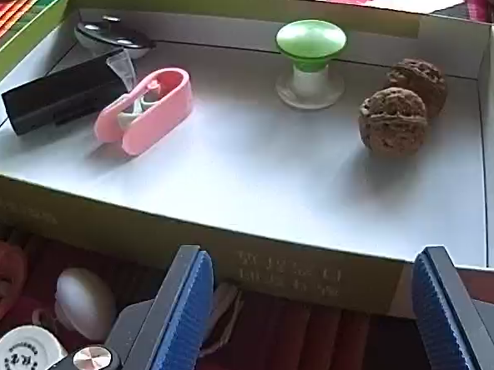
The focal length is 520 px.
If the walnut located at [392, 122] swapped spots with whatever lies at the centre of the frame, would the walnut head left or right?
left

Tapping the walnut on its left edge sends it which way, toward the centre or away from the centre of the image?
away from the centre

